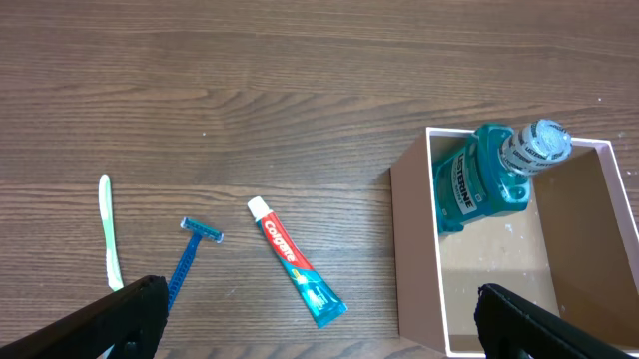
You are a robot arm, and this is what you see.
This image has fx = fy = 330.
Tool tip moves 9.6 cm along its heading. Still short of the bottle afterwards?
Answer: Yes
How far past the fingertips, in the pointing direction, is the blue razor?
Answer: Roughly 19.4 cm ahead of the tips.
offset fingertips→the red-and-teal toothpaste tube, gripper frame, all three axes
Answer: About 0.7 cm right, 17.9 cm down and 15.9 cm forward.
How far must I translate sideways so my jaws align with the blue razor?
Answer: For the blue razor: 11.6 cm left.
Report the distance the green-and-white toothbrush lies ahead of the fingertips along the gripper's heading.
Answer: 16.4 cm along the approach axis.
